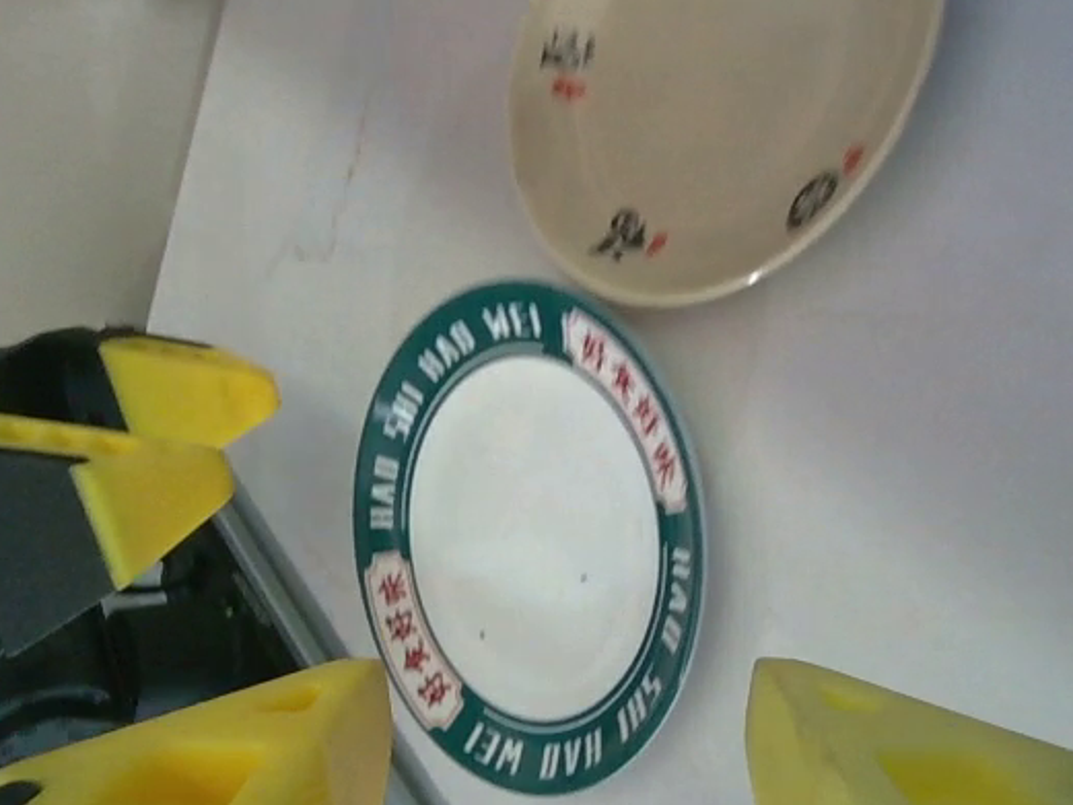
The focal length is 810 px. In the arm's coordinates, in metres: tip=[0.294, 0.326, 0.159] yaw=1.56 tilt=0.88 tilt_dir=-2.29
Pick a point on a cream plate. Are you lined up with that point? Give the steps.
Cream plate: at (728, 101)
Going straight down, the gripper lands at: (961, 573)
Gap right in the image ≈ -0.062 m
Gap up in the image ≈ 0.136 m
Image right, in the arm's axes = (cos(yaw), sin(yaw)) = (cos(1.56), sin(1.56)) = (0.011, 1.000)
Image up, in the arm's axes = (-sin(yaw), cos(yaw)) = (-1.000, 0.011)
Move = gap right × image right + gap up × image up = -0.062 × (0.011, 1.000) + 0.136 × (-1.000, 0.011) = (-0.137, -0.061) m
Goal = tip + move = (0.294, 0.326) + (-0.137, -0.061) = (0.157, 0.265) m
Length of the move = √((-0.137)² + (-0.061)²) = 0.150 m
Lined up (within 0.02 m)? 0.150 ≥ 0.02, so no
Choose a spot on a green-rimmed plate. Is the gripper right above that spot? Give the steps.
Green-rimmed plate: at (532, 534)
Going straight down, the gripper lands at: (961, 573)
Gap right in the image ≈ -0.146 m
Gap up in the image ≈ 0.000 m
Image right, in the arm's axes = (cos(yaw), sin(yaw)) = (cos(1.56), sin(1.56)) = (0.011, 1.000)
Image up, in the arm's axes = (-sin(yaw), cos(yaw)) = (-1.000, 0.011)
Move = gap right × image right + gap up × image up = -0.146 × (0.011, 1.000) + 0.000 × (-1.000, 0.011) = (-0.002, -0.146) m
Goal = tip + move = (0.294, 0.326) + (-0.002, -0.146) = (0.292, 0.180) m
Length of the move = √((-0.002)² + (-0.146)²) = 0.146 m
Lined up (within 0.02 m)? 0.146 ≥ 0.02, so no
